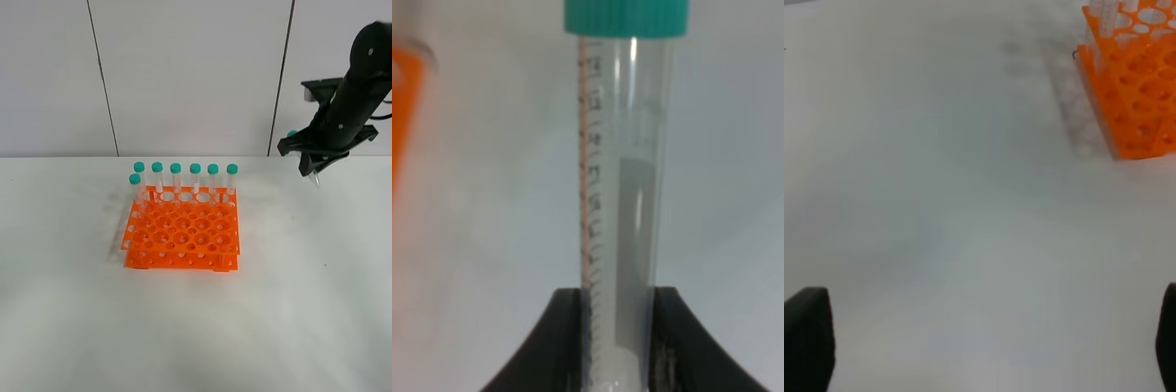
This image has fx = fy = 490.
Q: Work out how far point <477, 34> is from the camera's viewpoint.
A: about 25.0 cm
Q: Checking: how far is point <745, 128> from my camera right now?
A: about 25.2 cm
Q: Please compute the straight-line distance between point <760, 309> and point <709, 242>.
A: about 4.6 cm
Q: I'd like the distance from the camera to point <652, 270>.
A: about 25.9 cm
Q: From the camera, how far is point <709, 242>?
A: about 25.9 cm
